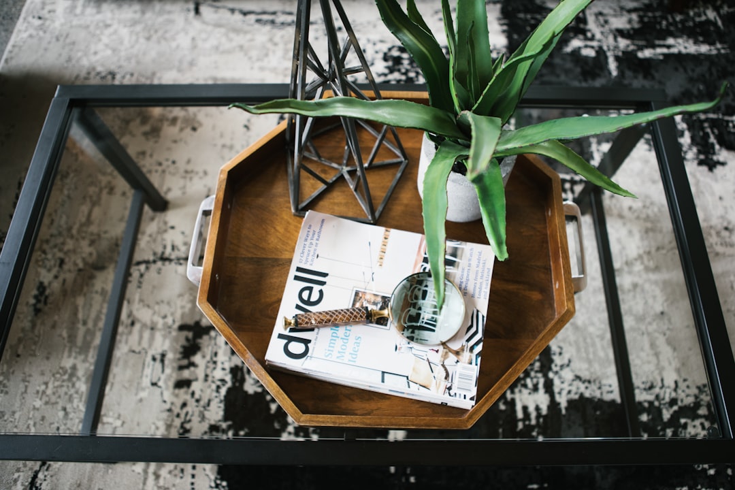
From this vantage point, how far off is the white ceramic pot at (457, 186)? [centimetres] 98.1 centimetres
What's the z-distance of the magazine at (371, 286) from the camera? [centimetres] 102.9 centimetres
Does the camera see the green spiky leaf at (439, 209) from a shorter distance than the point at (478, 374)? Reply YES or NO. YES
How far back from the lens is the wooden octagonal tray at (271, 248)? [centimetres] 106.9 centimetres
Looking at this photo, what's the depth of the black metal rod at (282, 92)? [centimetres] 115.6 centimetres
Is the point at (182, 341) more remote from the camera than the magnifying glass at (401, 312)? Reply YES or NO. YES
